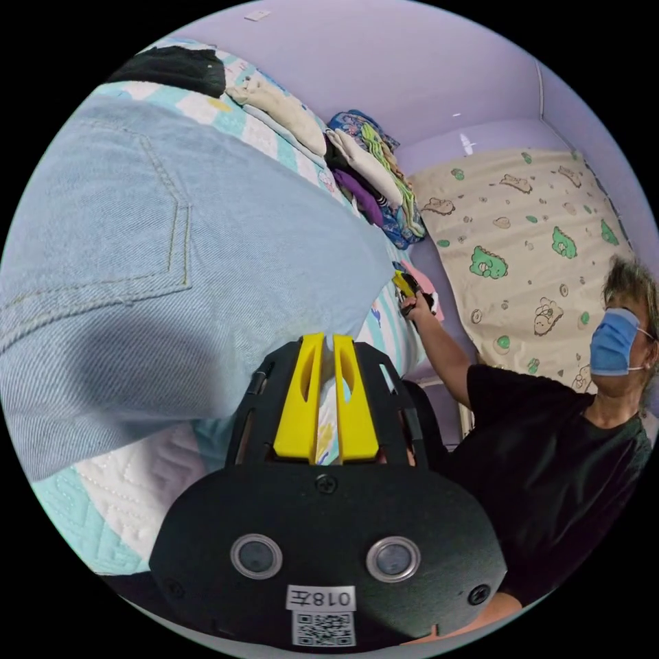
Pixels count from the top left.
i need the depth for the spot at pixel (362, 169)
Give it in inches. 22.8in
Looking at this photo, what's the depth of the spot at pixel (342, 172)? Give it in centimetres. 57.8cm
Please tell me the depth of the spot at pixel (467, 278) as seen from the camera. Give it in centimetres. 114.3cm
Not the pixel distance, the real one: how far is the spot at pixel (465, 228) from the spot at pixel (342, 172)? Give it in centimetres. 109.6cm
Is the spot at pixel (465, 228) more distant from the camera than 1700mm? No
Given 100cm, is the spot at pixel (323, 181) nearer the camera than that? Yes
